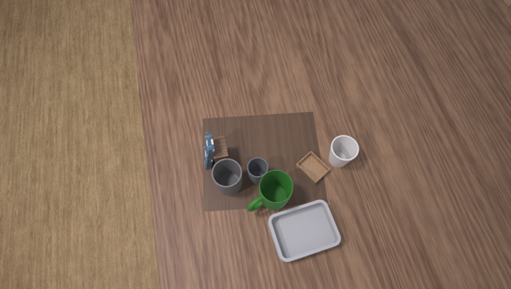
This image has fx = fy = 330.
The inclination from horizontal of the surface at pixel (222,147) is 0 deg.
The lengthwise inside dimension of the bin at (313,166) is 6.2 centimeters.
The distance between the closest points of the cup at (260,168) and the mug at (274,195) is 0.4 centimeters.
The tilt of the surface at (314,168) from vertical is 90 deg.
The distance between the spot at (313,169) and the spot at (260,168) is 13.6 centimeters.
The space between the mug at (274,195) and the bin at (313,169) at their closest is 6.3 centimeters.
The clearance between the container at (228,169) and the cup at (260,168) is 1.4 centimeters.
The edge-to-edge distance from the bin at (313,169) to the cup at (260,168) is 8.0 centimeters.
